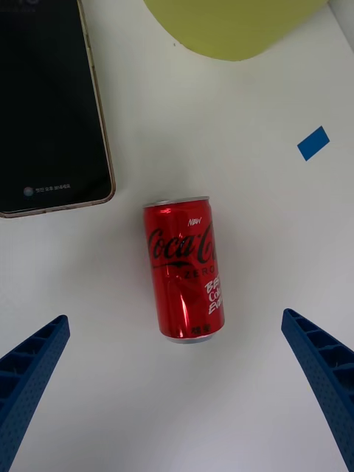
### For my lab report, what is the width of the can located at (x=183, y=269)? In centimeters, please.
4.9cm

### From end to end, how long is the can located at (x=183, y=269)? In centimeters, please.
9.9cm

